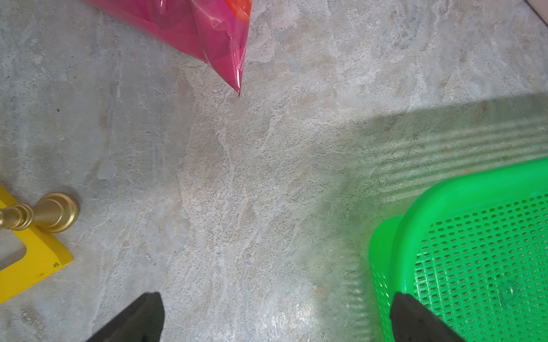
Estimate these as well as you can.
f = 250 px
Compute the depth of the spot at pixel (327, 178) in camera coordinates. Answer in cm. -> 25
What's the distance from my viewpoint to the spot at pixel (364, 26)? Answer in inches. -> 10
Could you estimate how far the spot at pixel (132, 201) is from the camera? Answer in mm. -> 219
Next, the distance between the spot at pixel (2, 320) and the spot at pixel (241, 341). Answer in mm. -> 187
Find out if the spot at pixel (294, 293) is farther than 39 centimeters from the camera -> No.
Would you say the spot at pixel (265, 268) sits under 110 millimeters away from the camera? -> No.
